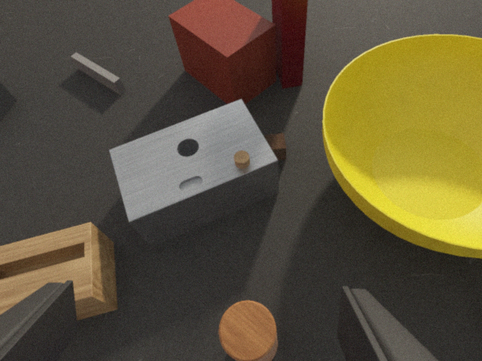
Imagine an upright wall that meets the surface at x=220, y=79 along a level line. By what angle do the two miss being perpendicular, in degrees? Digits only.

90

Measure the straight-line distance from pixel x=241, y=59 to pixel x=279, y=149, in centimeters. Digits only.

9.7

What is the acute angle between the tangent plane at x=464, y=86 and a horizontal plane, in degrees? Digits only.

47

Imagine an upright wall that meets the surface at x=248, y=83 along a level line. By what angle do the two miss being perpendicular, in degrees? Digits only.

90

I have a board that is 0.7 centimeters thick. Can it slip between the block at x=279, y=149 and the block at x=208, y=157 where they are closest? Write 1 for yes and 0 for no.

0

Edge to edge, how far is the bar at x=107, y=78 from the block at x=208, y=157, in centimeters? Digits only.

12.7

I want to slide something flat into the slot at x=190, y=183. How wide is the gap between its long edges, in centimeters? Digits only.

1.1

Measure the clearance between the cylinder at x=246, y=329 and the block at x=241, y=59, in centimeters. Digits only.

22.3

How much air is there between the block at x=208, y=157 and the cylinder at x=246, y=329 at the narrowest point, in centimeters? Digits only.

9.4

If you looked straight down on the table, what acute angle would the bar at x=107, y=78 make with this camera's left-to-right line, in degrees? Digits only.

39

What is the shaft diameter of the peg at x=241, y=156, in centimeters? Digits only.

1.3

